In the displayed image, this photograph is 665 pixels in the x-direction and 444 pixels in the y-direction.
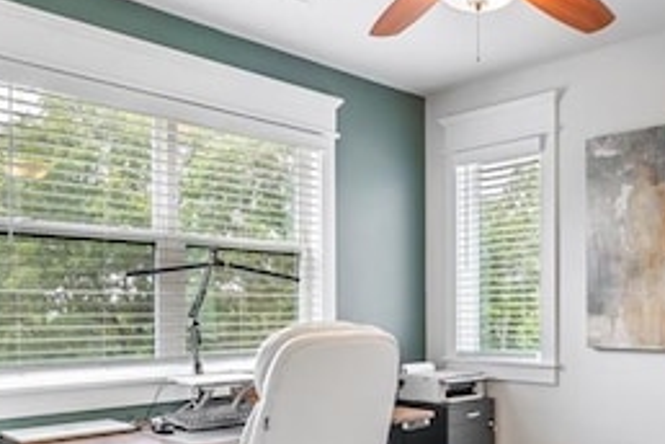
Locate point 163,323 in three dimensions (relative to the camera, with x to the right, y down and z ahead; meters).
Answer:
(-0.73, 0.47, 3.39)

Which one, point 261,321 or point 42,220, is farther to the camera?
point 261,321

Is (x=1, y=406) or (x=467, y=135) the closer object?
(x=1, y=406)

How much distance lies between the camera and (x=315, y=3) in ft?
10.7

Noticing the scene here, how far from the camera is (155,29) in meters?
3.45

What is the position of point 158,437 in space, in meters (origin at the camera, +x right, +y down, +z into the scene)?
(-0.61, 0.79, 2.69)

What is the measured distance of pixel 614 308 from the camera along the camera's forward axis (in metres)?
3.33

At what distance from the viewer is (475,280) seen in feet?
13.7

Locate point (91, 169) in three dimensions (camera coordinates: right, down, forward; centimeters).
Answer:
(-95, -20, 323)

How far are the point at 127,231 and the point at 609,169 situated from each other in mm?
2235

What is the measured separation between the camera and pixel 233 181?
367cm

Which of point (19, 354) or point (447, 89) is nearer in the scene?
point (19, 354)

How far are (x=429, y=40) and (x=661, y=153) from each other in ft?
4.06

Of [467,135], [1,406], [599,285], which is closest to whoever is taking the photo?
[1,406]

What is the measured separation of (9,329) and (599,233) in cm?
260

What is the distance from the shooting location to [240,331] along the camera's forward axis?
12.0 ft

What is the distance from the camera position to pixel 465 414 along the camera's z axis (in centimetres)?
370

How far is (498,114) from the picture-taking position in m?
4.03

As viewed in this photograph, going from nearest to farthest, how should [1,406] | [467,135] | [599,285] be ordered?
1. [1,406]
2. [599,285]
3. [467,135]

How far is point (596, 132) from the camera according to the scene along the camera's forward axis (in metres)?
3.54

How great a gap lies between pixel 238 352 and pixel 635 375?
194 cm

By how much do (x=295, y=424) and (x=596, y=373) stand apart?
1.87 metres

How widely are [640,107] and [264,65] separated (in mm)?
1856
